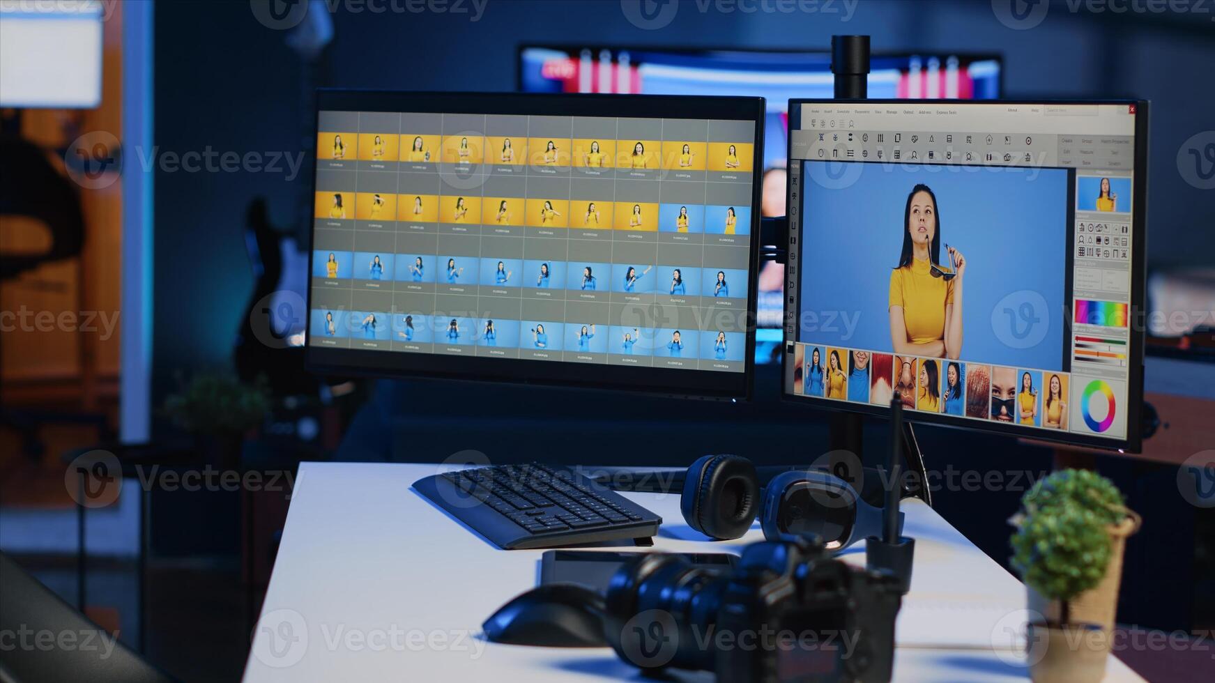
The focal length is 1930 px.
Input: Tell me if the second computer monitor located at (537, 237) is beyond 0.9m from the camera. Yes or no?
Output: Yes.
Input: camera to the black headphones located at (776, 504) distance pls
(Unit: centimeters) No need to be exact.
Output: 190cm from the camera.
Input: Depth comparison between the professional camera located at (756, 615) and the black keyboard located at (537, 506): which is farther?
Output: The black keyboard.
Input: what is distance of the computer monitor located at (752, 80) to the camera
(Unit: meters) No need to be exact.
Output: Maybe 4.69m.
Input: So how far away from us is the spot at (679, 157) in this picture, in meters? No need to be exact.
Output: Roughly 2.11m.
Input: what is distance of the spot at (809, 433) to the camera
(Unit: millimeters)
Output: The camera is 2374mm from the spot at (809, 433).
